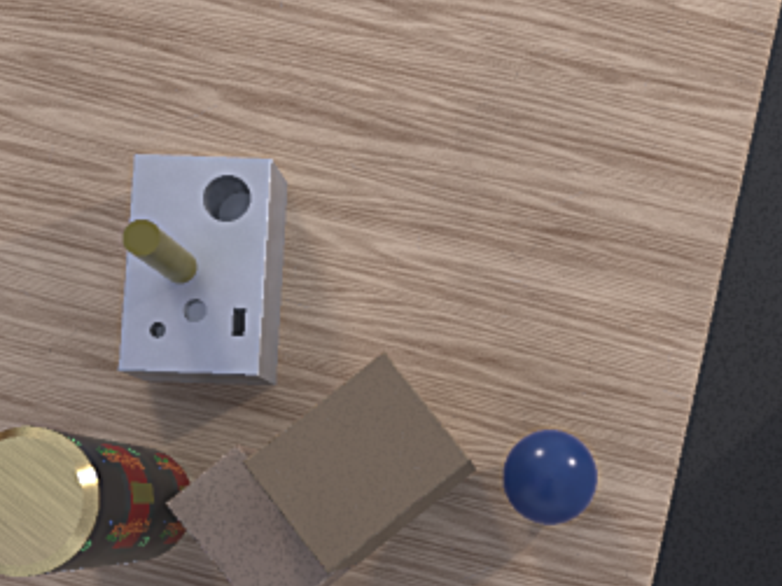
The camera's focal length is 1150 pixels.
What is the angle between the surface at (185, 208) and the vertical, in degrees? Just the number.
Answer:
90
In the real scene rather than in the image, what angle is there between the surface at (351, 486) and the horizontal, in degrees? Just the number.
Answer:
0
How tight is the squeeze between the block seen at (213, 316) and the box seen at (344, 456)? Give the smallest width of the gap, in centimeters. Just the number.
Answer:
3.6
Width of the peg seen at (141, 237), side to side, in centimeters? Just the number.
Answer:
1.5
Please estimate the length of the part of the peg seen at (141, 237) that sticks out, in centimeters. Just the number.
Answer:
5.5
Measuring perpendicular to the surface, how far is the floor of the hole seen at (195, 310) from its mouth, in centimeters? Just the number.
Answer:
0.7
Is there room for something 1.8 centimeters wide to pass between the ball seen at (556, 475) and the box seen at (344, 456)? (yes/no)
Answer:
No.
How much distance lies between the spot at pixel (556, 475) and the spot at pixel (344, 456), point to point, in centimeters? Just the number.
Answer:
10.1
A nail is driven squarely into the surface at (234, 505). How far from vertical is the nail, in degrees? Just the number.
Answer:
0
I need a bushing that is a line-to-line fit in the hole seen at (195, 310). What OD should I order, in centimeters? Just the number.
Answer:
1.0
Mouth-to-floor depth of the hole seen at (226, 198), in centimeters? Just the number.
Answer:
2.9
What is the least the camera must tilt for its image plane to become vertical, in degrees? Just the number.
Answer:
78
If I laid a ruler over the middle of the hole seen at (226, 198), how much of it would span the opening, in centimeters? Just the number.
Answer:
2.2
